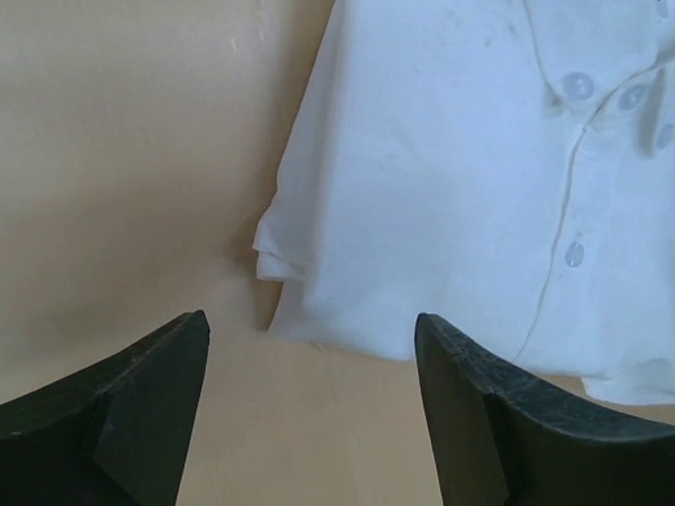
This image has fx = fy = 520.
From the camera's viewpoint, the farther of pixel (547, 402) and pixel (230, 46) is pixel (230, 46).
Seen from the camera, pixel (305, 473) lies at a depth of 0.23 metres.
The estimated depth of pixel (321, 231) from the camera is 0.18 metres.
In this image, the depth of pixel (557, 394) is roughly 0.09 metres.
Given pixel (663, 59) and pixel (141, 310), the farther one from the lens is pixel (663, 59).
